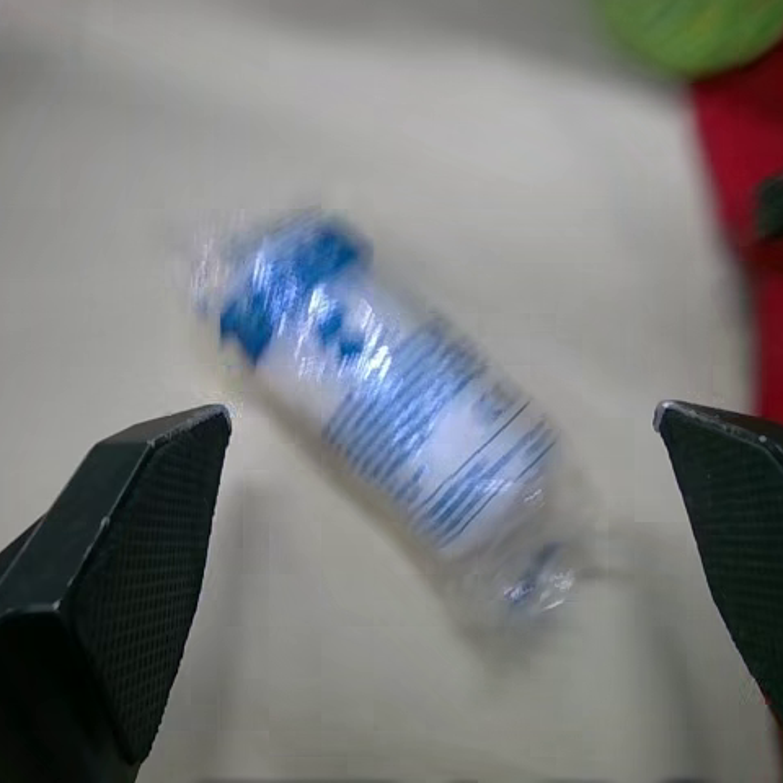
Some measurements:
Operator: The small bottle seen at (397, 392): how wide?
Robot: Maybe 3.4 cm.
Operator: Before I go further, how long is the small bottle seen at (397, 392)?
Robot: That's around 9.3 cm.
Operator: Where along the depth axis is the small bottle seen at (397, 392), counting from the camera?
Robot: I'd say 11.4 cm.
